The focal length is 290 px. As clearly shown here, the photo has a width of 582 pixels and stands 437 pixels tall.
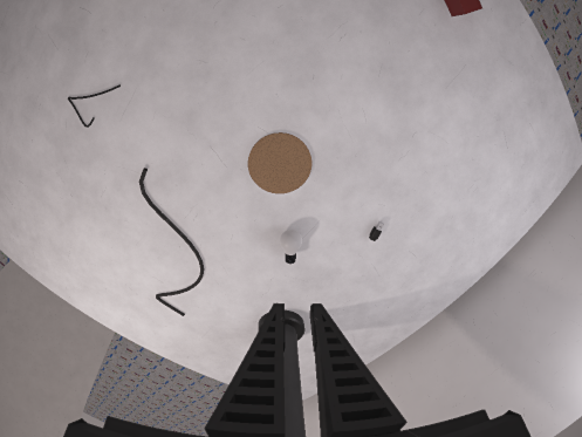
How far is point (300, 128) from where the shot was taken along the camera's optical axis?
14.04 inches

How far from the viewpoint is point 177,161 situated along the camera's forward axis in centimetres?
36.7

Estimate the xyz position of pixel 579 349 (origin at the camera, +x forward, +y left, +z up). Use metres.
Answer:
(0.275, -0.491, -0.221)

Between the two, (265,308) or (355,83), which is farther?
(265,308)

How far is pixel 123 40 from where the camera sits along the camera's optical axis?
0.278 metres

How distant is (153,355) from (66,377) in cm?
96.5

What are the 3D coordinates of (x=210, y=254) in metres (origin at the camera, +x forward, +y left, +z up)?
(0.445, 0.129, -0.058)

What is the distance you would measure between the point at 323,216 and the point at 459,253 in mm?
284

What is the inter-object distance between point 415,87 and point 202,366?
2.314ft

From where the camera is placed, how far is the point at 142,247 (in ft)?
1.419

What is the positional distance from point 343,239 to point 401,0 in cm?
35.8

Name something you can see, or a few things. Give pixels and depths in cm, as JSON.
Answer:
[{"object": "cube", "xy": [461, 4], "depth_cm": 24.4}, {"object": "plug", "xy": [376, 231], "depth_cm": 42.5}, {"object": "bulb", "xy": [291, 244], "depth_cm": 40.4}, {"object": "coaster", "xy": [279, 163], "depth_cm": 37.4}]

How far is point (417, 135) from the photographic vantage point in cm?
36.6

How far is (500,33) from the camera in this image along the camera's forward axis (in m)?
0.285

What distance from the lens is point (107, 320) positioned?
0.523 m

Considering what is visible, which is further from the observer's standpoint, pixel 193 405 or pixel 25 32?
pixel 193 405

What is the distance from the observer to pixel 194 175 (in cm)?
37.9

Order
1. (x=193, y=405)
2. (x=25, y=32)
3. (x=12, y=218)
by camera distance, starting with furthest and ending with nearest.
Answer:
(x=193, y=405)
(x=12, y=218)
(x=25, y=32)
